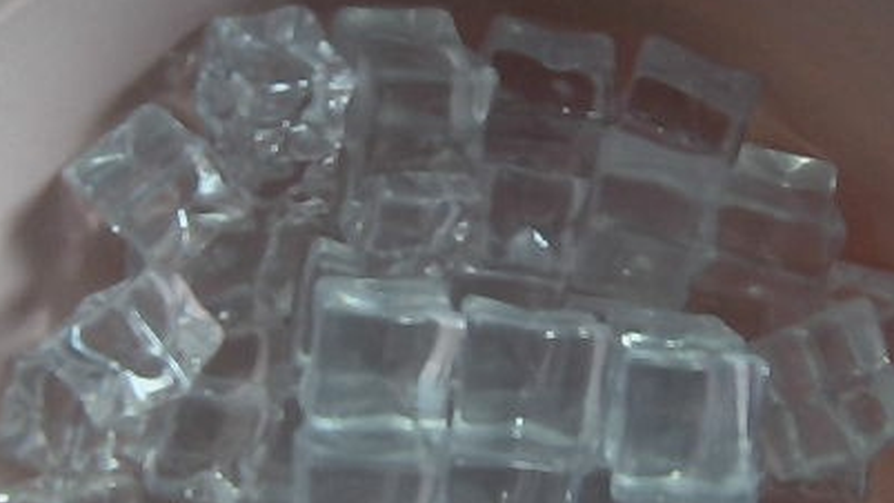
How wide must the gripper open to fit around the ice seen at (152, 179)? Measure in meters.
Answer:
0.020 m
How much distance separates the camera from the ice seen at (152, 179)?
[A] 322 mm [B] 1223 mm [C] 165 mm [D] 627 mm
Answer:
[C] 165 mm
